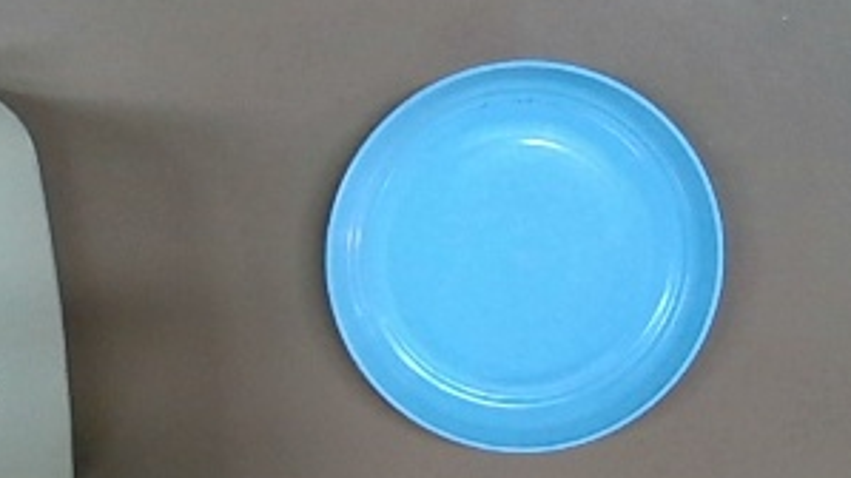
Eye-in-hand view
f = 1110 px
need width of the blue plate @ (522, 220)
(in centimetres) 20
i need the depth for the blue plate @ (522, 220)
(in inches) 22
